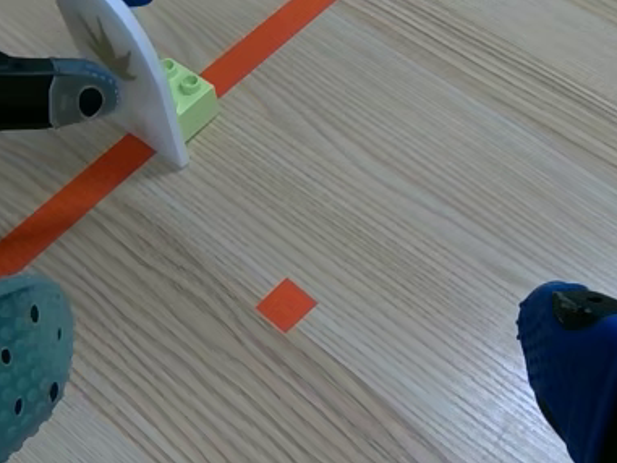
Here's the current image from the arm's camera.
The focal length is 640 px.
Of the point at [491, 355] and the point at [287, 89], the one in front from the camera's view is the point at [491, 355].
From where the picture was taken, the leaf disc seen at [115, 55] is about 11.1 inches away.
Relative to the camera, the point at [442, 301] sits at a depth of 11.1 inches.
